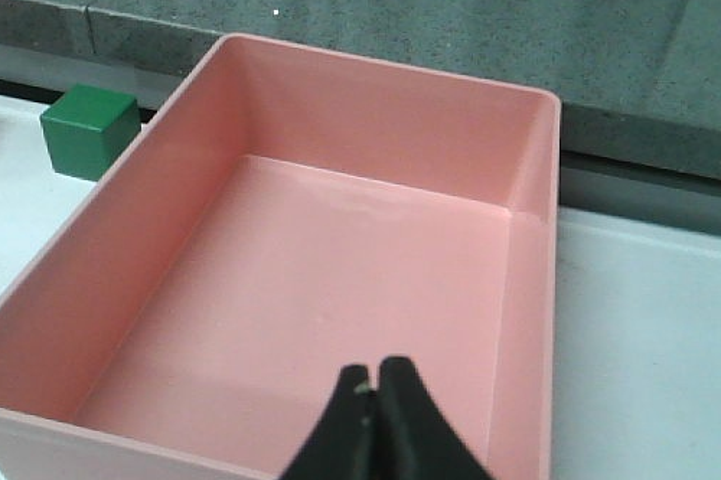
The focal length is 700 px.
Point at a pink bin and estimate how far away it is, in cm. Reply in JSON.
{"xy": [103, 474], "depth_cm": 28.1}
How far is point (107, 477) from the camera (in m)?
0.28
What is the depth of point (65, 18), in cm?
53.0
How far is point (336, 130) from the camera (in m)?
0.52
